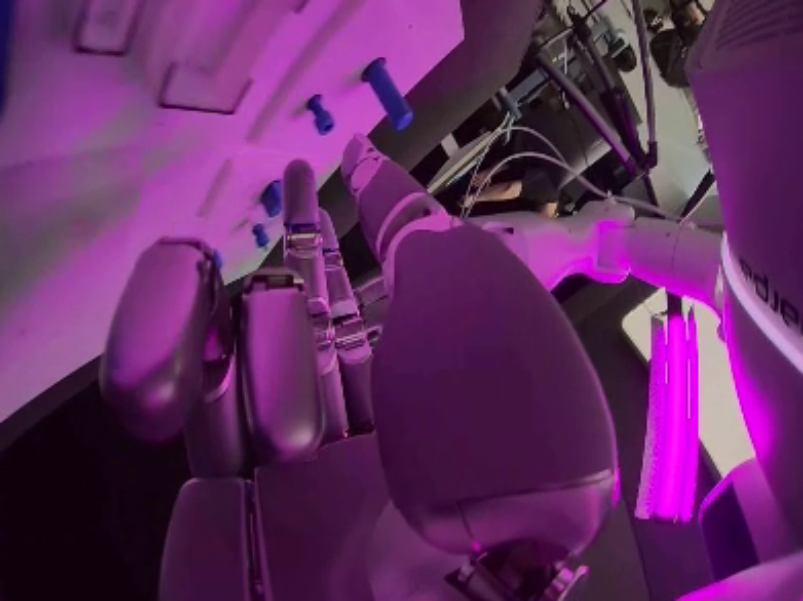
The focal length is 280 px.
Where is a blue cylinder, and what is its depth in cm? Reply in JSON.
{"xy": [393, 105], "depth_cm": 18.1}
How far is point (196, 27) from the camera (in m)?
0.065
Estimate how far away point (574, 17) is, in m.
0.489
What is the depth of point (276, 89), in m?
0.141
